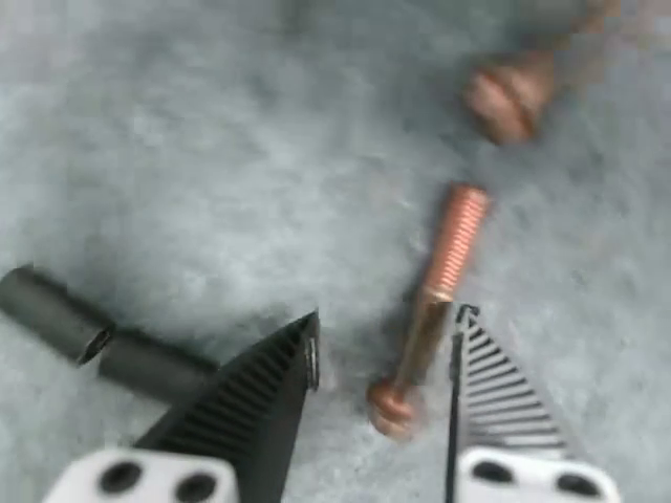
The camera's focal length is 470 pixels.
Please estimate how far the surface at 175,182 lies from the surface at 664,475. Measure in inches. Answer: Close to 6.9 inches.
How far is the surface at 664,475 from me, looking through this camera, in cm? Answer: 14.7 centimeters, roughly.
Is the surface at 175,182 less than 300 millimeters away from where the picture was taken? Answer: yes
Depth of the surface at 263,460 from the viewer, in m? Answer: I'd say 0.087 meters.
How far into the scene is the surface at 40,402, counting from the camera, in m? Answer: It's roughly 0.176 meters from the lens.
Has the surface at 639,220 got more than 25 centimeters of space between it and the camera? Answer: no
